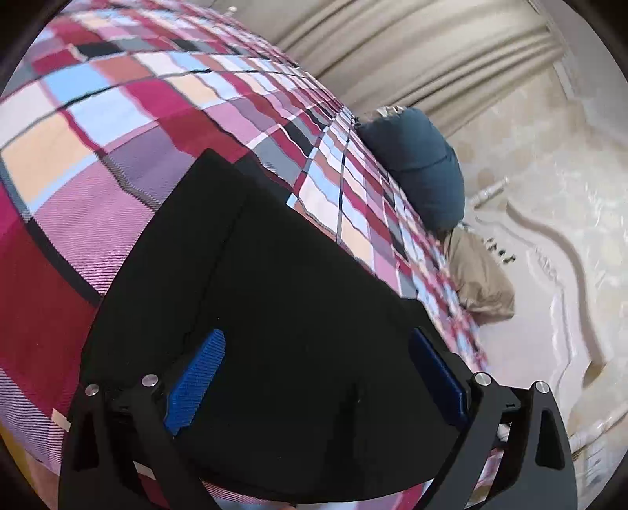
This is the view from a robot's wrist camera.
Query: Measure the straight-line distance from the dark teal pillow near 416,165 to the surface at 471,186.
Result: Roughly 96.9 centimetres in a straight line.
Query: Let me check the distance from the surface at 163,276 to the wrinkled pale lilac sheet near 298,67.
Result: I can't tell, because I don't see any wrinkled pale lilac sheet.
